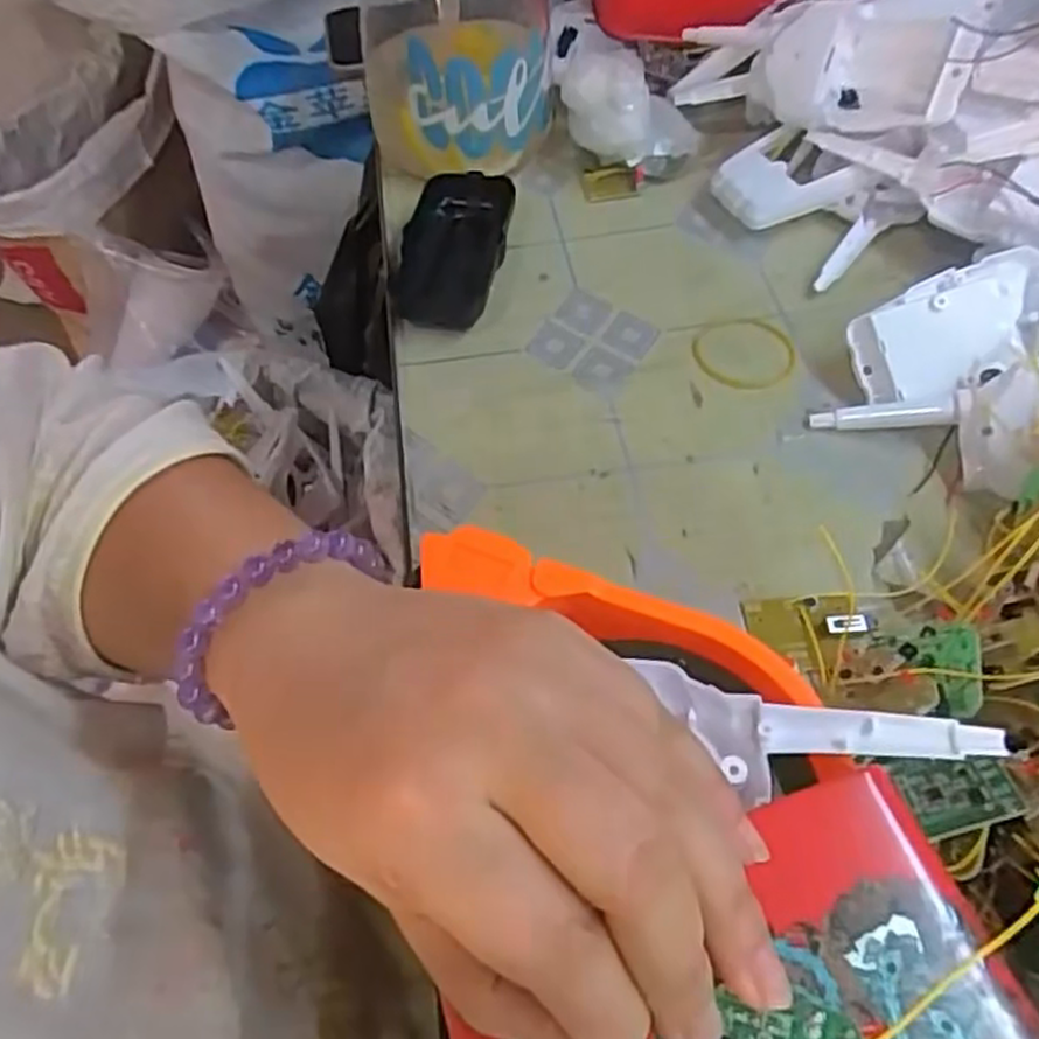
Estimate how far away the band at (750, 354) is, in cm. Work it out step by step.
Edge pixels: (691, 354), (795, 354)
Actual size ≈ 5.1 cm
Size in the image = 795 - 691 = 104 px
Focal length ≈ 860 px
Distance from the camera = focal length * actual size / size in the image = 860 * 5.1 / 104 = 42.2 cm
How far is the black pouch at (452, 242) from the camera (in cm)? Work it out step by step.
Edge pixels: (470, 171), (434, 330)
Actual size ≈ 8.9 cm
Size in the image = sqrt((470 - 434)^2 + (330 - 171)^2) = 163 px
Distance from the camera = focal length * actual size / size in the image = 860 * 8.9 / 163 = 47.0 cm
